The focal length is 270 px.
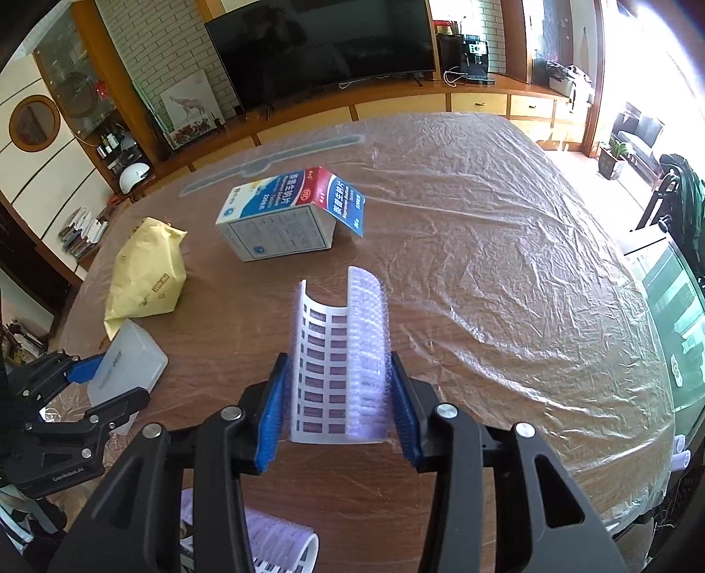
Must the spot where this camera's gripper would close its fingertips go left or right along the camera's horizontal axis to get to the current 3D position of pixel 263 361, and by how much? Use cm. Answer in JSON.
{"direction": "left", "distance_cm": 4.6}

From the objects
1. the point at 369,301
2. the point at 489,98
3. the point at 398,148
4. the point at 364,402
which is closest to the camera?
the point at 364,402

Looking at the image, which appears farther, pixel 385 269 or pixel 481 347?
pixel 385 269

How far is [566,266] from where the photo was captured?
0.135 metres

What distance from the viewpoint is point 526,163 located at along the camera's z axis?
0.644 ft

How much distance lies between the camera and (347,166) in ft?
0.790

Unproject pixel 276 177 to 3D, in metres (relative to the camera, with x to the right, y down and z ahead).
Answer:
(-0.046, -0.088, 0.181)

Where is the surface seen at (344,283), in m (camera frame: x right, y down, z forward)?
(0.003, -0.010, 0.169)

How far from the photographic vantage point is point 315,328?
0.359 ft

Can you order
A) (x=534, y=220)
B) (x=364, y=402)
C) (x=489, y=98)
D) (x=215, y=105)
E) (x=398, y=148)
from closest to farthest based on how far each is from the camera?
(x=364, y=402) < (x=534, y=220) < (x=398, y=148) < (x=489, y=98) < (x=215, y=105)

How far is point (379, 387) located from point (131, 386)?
17.2cm

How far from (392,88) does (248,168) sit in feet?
4.668

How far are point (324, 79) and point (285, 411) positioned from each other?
1746mm

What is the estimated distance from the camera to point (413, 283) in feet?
0.514

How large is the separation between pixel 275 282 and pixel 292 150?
0.656 feet

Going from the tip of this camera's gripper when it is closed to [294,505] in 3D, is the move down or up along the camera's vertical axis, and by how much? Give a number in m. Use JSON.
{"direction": "down", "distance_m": 0.065}

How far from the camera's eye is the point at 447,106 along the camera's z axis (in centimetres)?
119.9

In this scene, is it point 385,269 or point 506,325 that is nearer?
point 506,325

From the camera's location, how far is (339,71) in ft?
3.872

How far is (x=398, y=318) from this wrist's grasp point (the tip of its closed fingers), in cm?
4.4

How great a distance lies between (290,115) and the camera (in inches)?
48.01

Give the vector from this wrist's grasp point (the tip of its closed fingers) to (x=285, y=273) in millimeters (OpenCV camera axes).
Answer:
(-39, -54, 57)

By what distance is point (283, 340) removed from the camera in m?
0.156

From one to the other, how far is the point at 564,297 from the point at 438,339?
9.1 cm

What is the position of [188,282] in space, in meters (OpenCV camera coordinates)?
(-0.129, -0.014, 0.206)

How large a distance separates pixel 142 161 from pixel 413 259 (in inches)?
86.01

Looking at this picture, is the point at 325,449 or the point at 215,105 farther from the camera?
the point at 215,105
